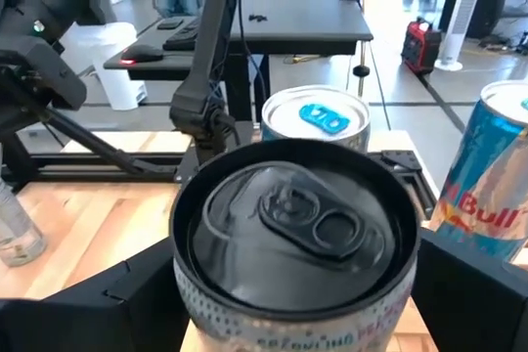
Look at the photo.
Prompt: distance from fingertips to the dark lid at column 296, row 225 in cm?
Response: 3cm

